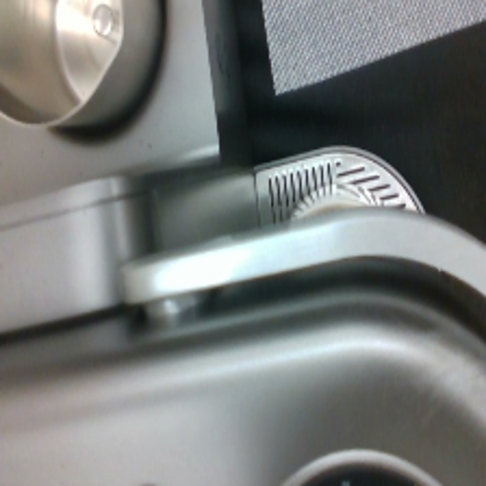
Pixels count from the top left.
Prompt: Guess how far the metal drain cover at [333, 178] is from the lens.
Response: 401 mm

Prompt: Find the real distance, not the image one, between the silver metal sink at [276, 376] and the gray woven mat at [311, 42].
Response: 321 mm

